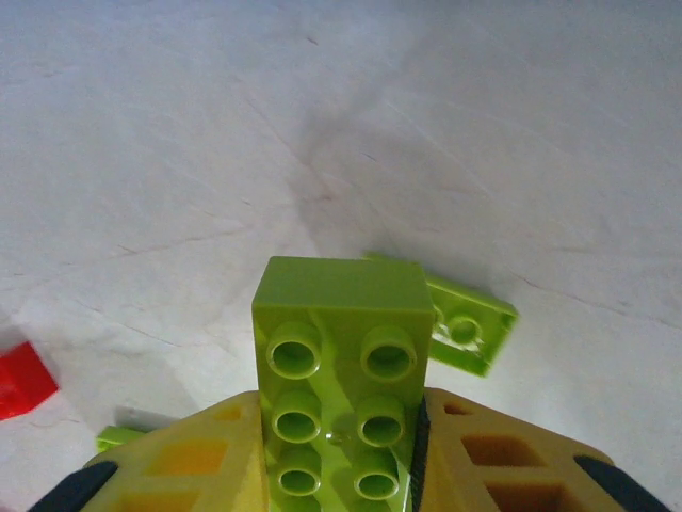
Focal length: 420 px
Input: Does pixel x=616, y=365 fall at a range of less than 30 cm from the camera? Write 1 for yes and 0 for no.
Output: 1
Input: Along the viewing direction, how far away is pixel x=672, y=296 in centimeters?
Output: 16.1 cm
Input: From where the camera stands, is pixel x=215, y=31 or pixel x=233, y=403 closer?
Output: pixel x=233, y=403
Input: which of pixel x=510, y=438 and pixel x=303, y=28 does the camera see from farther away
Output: pixel x=303, y=28
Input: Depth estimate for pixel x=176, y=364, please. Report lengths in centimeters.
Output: 20.9 cm
